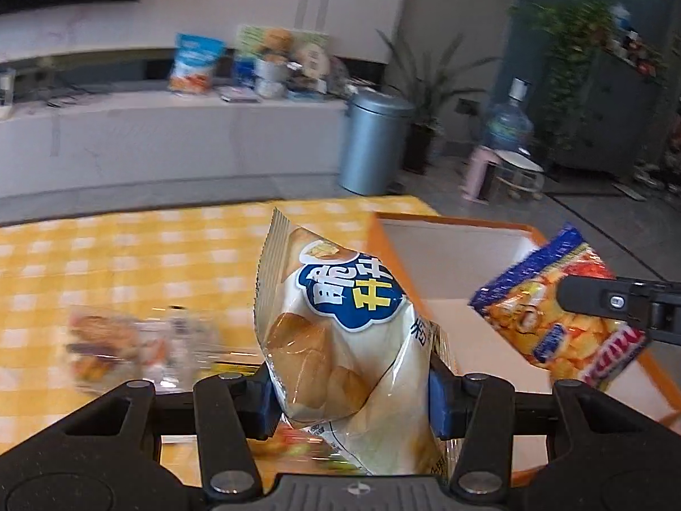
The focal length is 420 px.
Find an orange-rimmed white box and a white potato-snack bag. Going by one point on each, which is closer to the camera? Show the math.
Orange-rimmed white box: pixel (438, 259), depth ≈ 46.6 cm
White potato-snack bag: pixel (344, 341), depth ≈ 11.4 cm
Comparison: 11.4 < 46.6
Closer to the camera: white potato-snack bag
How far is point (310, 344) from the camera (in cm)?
11.2
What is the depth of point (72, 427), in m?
0.069
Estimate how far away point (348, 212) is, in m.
0.647
